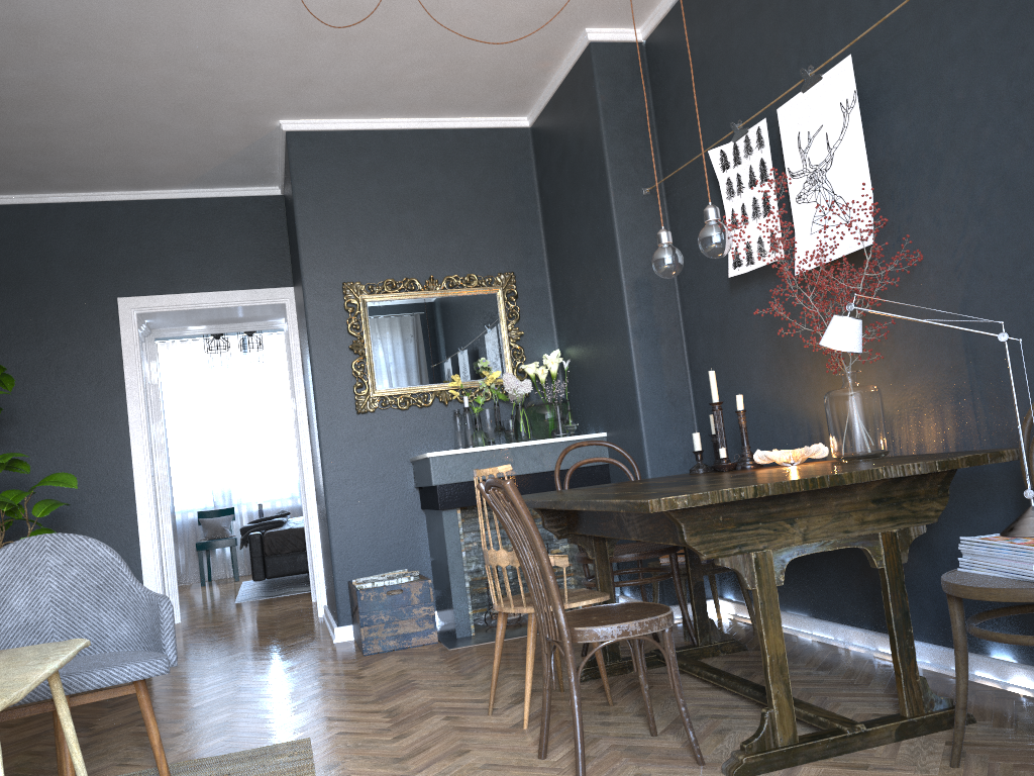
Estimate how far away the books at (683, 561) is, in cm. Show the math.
Endpoints: (660, 563), (710, 562)
Actual span ≈ 23.3 cm
Span in the image = sqrt((710 - 660)^2 + (563 - 562)^2) = 50 px
Focal length ≈ 900 px
Depth = focal length * actual span / span in the image = 900 * 23.3 / 50 = 419.4 cm
